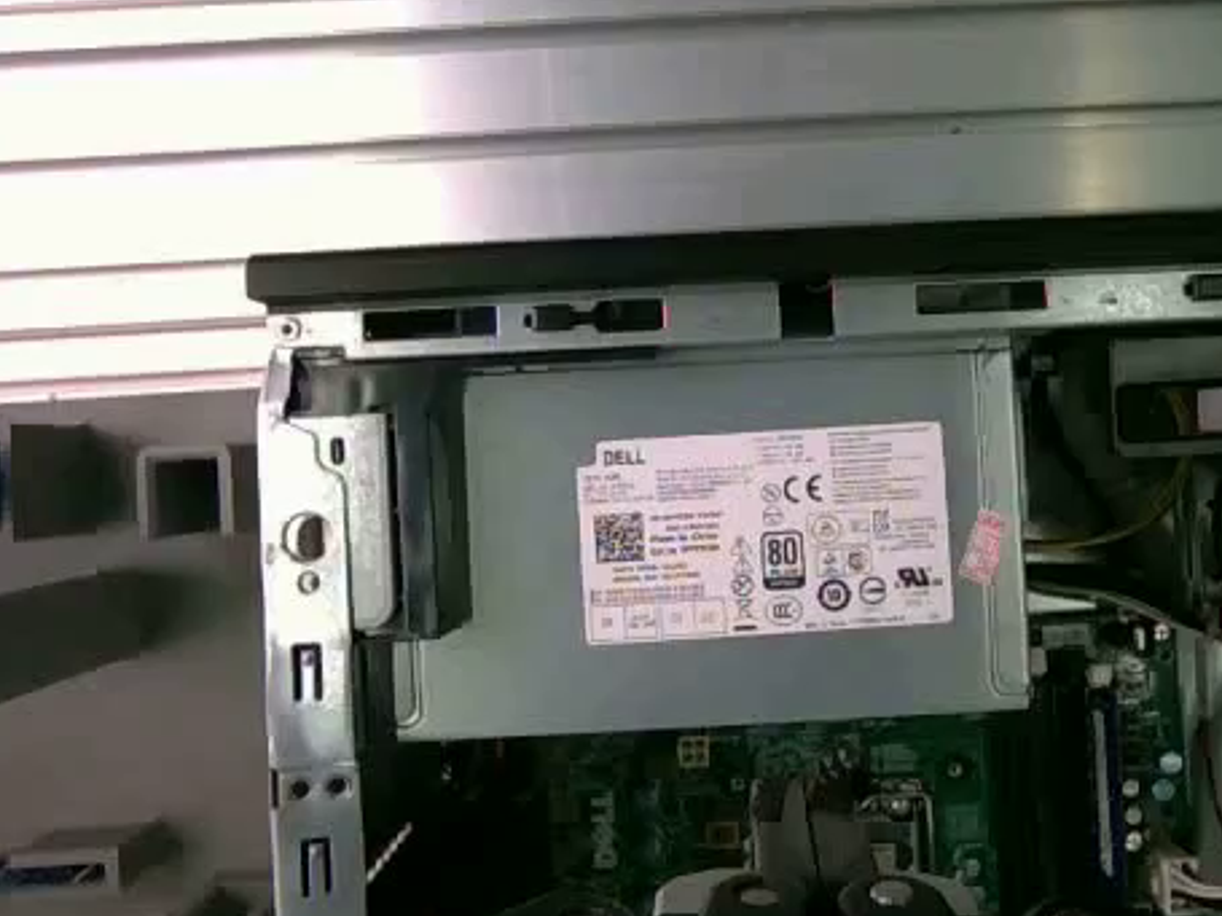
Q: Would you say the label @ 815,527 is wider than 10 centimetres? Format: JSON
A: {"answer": false}
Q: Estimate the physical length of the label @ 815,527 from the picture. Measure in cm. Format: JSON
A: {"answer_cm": 7.6}
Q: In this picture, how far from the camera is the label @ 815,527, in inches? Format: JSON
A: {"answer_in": 8.8}
